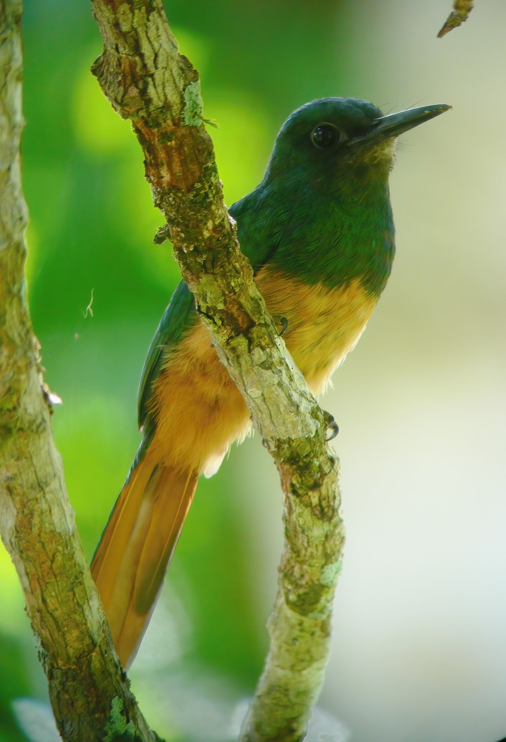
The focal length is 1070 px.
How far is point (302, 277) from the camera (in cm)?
29.8
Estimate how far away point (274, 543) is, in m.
0.31
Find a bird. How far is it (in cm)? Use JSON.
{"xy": [300, 289], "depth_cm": 29.7}
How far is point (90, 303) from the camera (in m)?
0.27
